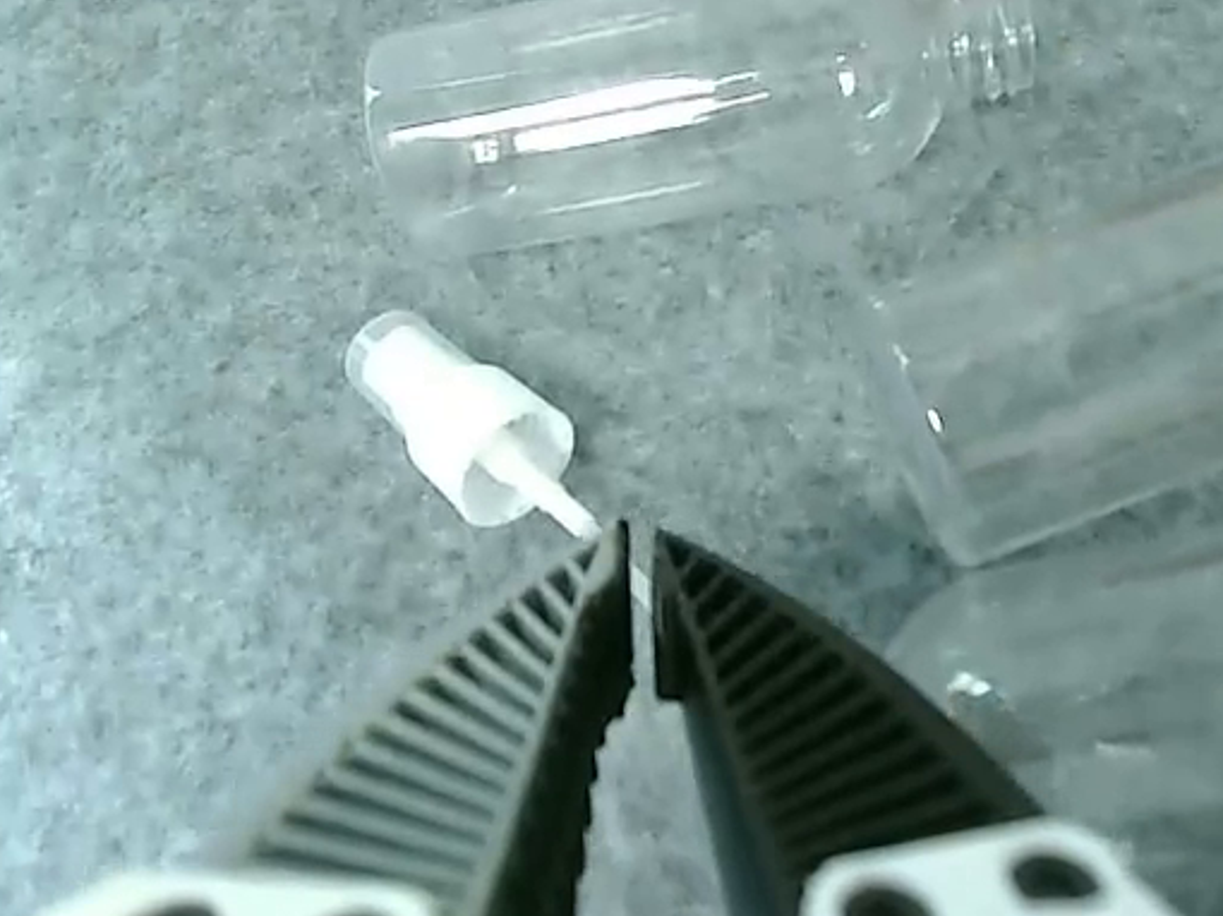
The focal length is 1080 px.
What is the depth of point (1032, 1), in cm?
19.7
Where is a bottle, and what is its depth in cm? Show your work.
Position in the image: (775, 77)
Edges: (373, 145), (1033, 36)
Size in pixels = sqrt((1033 - 373)^2 + (145 - 36)^2) = 669 px
Real size ≈ 13.0 cm
Depth = focal length * real size / size in pixels = 1080 * 13.0 / 669 = 21.0 cm
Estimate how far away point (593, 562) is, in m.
0.124
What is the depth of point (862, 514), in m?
0.168
